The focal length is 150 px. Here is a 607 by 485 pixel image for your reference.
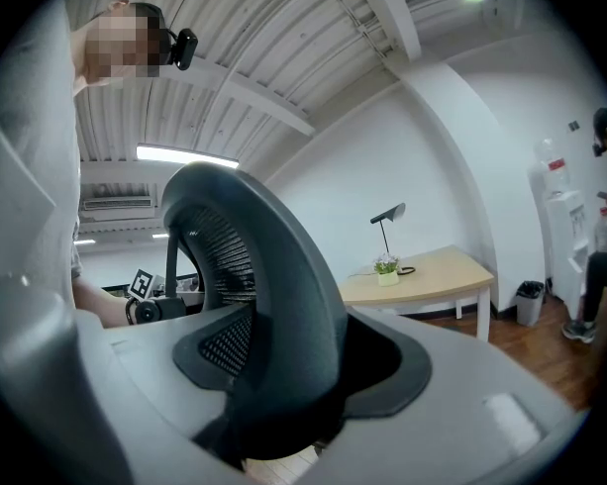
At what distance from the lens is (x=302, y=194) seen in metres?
2.114

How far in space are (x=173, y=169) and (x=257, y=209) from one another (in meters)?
2.692

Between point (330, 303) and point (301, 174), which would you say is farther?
point (301, 174)

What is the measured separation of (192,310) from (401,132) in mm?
2000

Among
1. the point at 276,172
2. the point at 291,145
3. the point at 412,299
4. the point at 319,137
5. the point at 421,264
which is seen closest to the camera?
the point at 412,299

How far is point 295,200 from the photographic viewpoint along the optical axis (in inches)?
87.19

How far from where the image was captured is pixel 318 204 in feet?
6.451

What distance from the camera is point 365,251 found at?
1.637 m

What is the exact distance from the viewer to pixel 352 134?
59.14 inches

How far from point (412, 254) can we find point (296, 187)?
1758 millimetres

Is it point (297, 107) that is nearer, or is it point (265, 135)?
point (297, 107)

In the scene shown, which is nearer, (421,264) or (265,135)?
(421,264)

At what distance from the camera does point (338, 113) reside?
57.29 inches

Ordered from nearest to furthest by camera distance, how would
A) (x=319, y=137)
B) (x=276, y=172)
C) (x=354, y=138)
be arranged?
1. (x=354, y=138)
2. (x=319, y=137)
3. (x=276, y=172)

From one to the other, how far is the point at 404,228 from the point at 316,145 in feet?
5.086

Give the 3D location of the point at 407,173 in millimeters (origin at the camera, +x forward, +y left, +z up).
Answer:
(1230, -1038, 670)

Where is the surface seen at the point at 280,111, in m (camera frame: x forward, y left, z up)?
(1.286, 0.243, 1.425)

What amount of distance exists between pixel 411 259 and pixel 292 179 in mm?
1902

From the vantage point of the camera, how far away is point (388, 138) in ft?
4.141

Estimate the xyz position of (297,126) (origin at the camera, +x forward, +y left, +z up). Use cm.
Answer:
(155.4, 6.8, 143.7)

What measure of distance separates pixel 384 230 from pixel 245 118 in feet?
7.037

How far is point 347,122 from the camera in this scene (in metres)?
1.503

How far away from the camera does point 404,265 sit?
3.559 feet
